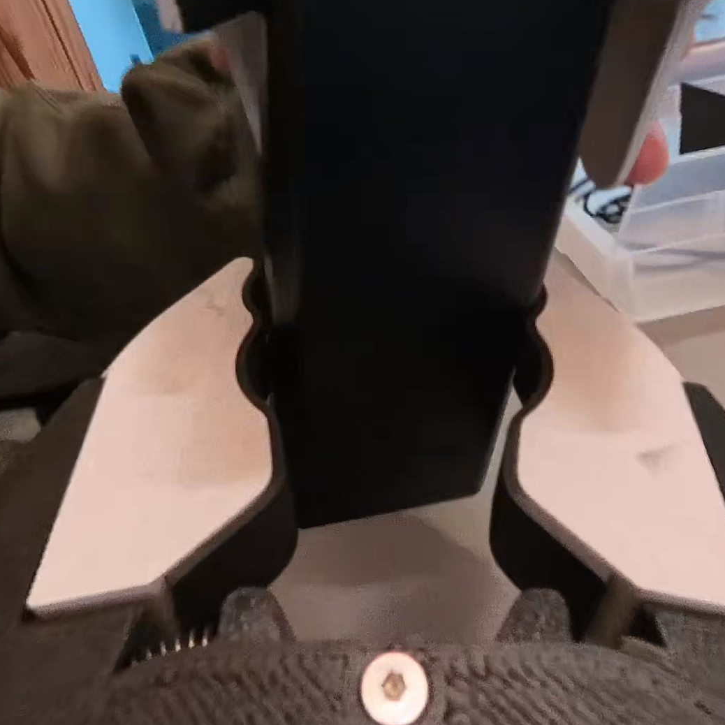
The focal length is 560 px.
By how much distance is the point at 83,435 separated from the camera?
8.4 cm

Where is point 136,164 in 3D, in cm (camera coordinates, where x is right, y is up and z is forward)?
(-9.6, 8.7, 23.7)

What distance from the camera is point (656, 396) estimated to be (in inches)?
3.39

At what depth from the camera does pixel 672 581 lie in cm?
6.4

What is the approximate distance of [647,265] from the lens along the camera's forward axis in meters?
0.292

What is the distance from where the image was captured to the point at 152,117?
21.7 cm

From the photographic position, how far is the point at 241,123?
0.718 feet

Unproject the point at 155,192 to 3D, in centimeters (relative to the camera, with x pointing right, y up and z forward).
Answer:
(-8.9, 7.6, 24.2)

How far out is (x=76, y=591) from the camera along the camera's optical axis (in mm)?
67

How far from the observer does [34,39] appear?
687mm

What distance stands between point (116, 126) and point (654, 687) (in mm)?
262

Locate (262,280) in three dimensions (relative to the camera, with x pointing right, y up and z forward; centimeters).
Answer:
(-2.1, 1.9, 11.9)

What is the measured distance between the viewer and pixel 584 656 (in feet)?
0.180
